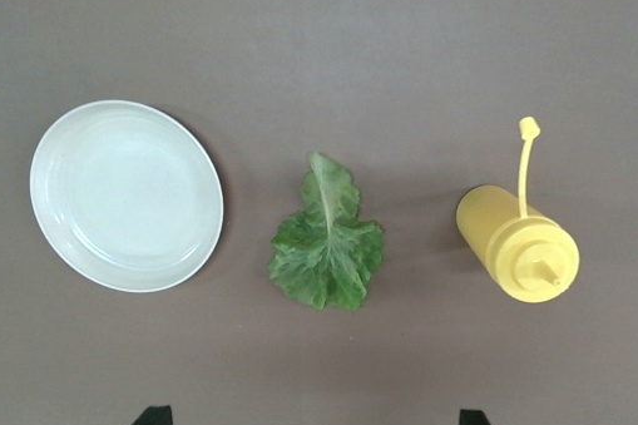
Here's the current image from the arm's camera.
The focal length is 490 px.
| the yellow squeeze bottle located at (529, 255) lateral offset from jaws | 13.9cm to the right. |
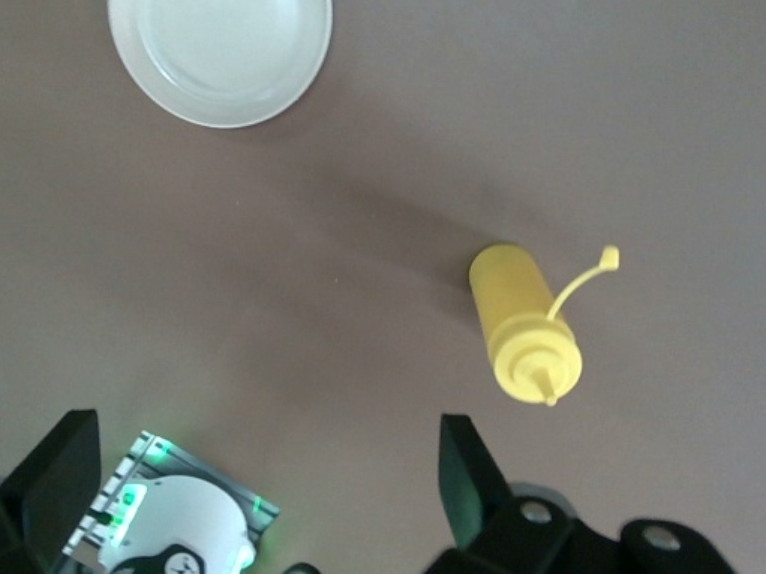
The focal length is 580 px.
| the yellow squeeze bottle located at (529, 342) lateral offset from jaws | 16.9cm to the right. |
